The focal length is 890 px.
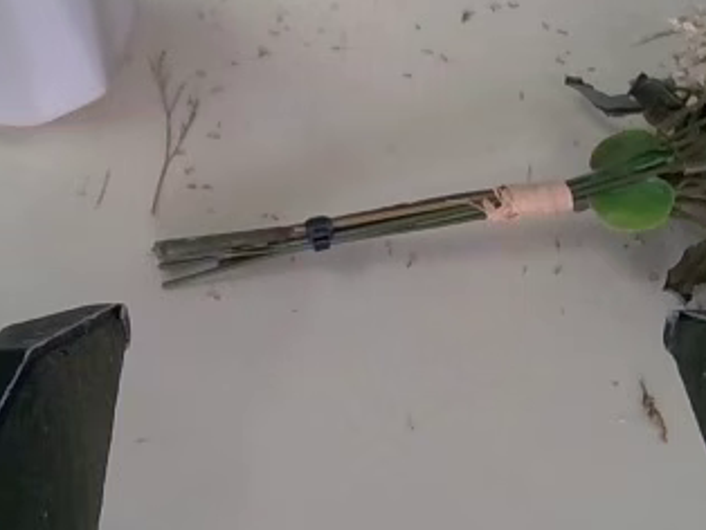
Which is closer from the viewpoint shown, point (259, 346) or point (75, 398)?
point (75, 398)

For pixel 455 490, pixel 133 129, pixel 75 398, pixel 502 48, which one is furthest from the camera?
pixel 502 48

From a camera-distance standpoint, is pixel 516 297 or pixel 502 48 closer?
pixel 516 297

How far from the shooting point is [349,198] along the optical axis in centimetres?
30.5

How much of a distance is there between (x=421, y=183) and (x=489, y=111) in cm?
4.7

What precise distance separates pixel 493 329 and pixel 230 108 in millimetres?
121

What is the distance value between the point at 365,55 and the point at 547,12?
0.283 feet

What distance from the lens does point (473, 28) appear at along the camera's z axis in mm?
361

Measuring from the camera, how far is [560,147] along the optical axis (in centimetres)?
33.3

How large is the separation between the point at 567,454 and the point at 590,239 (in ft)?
0.264

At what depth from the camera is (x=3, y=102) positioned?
0.285 m

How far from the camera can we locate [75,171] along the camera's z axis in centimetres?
29.3

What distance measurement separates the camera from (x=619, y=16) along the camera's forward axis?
379mm

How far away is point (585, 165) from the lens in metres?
0.330

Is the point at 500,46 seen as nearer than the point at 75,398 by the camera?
No

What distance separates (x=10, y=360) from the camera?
0.075 m

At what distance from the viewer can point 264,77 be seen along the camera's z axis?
0.328m

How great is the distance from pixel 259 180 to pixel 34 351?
0.228 meters

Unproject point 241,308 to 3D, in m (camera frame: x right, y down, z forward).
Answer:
(-0.034, 0.013, 0.277)

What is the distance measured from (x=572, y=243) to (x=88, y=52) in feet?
0.569

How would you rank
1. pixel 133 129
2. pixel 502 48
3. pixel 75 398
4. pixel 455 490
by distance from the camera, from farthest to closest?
pixel 502 48 → pixel 133 129 → pixel 455 490 → pixel 75 398

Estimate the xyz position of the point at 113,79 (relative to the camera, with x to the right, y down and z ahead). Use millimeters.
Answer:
(-80, -63, 298)

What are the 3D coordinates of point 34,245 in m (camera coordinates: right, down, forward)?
(-0.099, -0.006, 0.276)
